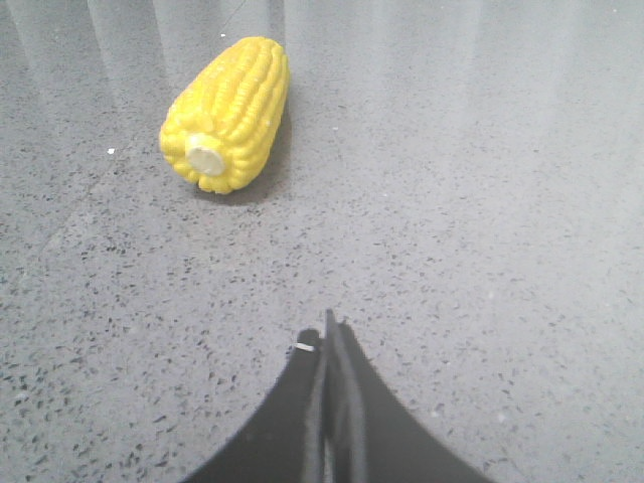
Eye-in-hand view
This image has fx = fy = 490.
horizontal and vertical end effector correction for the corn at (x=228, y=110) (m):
left by 0.045; up by 0.042
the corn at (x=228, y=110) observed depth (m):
0.225
